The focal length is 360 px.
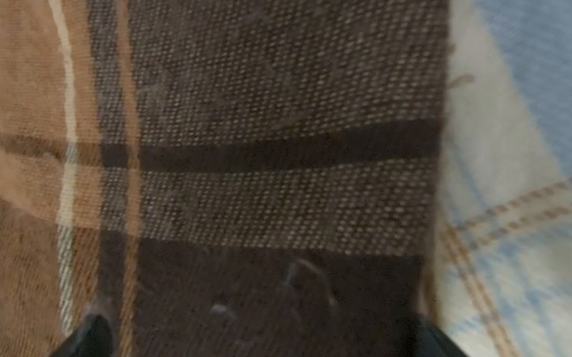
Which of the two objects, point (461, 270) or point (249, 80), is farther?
point (461, 270)

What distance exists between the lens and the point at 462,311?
0.12m

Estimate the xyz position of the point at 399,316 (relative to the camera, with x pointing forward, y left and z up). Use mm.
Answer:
(97, -27, -31)

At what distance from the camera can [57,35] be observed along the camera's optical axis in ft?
0.45

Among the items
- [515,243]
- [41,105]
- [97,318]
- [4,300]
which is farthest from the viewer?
[4,300]

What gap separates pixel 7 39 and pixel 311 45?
0.15 metres

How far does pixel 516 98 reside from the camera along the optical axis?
0.10 m

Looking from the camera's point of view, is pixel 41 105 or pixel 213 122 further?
pixel 41 105

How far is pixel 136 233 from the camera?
123mm

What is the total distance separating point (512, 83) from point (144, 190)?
117mm

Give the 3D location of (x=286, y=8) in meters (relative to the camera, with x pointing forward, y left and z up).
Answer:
(0.092, 0.000, 0.043)

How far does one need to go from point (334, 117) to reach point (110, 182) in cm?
8.6

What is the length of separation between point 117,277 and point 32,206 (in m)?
0.07

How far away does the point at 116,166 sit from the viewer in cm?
12.7

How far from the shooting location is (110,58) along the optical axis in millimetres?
128

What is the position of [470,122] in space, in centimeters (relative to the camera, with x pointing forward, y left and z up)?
(11.0, -5.4, 1.6)

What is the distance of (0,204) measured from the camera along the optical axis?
0.17m

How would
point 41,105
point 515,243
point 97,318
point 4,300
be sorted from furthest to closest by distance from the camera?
1. point 4,300
2. point 41,105
3. point 515,243
4. point 97,318

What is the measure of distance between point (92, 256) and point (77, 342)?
5.7cm

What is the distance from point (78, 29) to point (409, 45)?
125mm

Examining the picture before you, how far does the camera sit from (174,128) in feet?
0.37

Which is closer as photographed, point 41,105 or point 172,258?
point 172,258

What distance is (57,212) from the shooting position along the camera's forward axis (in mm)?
144
